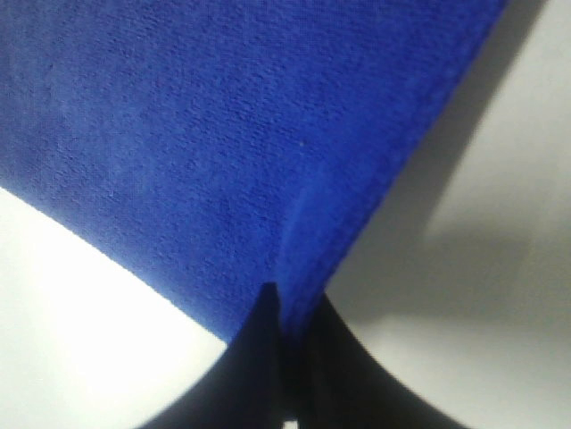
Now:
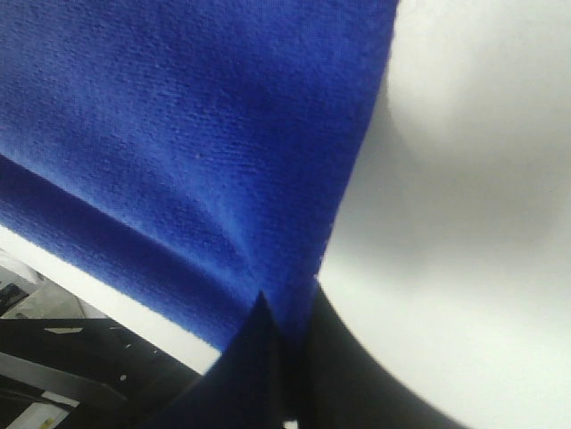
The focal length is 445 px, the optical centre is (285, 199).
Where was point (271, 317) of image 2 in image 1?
on the gripper
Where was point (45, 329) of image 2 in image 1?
out of view
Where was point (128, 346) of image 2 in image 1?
out of view
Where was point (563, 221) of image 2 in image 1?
out of view
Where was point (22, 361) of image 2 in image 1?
out of view
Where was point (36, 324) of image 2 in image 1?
out of view
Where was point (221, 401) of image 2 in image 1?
on the gripper
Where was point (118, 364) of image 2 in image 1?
out of view
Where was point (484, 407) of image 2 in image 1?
out of view
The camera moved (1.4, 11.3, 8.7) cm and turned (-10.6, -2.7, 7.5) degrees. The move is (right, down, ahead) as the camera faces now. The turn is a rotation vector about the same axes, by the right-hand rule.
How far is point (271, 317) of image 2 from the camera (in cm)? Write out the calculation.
Match in image 1: it moves with the camera, so can't triangulate
Depth ≈ 9.6 cm
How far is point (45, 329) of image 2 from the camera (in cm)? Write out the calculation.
Match in image 1: out of view, so can't triangulate
Depth ≈ 55.4 cm
